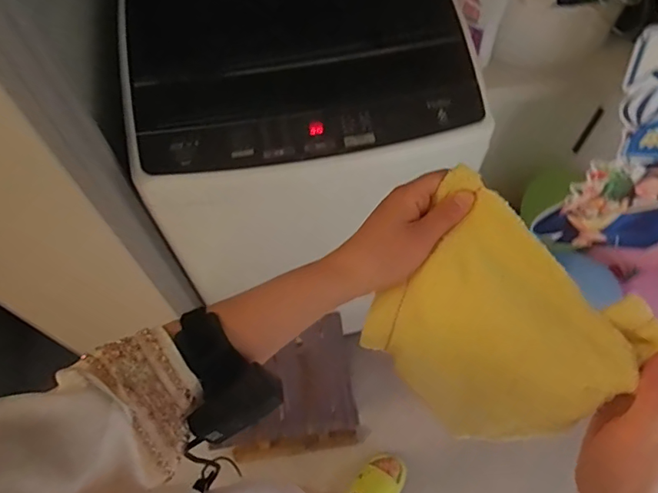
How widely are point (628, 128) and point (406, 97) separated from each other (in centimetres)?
40.4

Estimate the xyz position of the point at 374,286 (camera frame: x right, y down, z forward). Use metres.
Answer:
(0.035, 0.031, 0.394)

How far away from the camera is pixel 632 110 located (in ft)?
2.683

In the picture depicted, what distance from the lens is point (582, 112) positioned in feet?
3.796

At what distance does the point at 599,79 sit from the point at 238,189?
81.7 centimetres

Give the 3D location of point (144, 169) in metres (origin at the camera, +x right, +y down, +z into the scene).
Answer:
(-0.257, -0.107, 0.706)

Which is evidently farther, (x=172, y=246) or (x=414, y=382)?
(x=172, y=246)

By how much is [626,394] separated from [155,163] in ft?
2.005

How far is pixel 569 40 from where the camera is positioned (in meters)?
0.949

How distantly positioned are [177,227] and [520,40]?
2.264ft

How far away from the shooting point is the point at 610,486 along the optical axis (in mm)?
320

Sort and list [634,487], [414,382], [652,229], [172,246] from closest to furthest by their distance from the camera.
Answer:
[634,487]
[414,382]
[172,246]
[652,229]

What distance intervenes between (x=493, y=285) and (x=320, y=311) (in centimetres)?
13.1

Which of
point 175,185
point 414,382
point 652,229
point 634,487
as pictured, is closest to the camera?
point 634,487

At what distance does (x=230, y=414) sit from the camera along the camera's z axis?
374 millimetres

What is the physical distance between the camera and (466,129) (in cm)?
75.5

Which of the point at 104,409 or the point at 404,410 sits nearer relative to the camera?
the point at 104,409

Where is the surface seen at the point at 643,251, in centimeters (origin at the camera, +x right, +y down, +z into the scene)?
(73.5, 1.2, 119.4)

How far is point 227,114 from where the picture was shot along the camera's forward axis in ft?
2.451

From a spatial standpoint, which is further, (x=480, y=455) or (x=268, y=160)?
(x=480, y=455)

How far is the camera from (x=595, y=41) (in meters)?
0.974

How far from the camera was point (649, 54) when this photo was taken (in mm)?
730

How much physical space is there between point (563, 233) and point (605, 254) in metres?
0.160
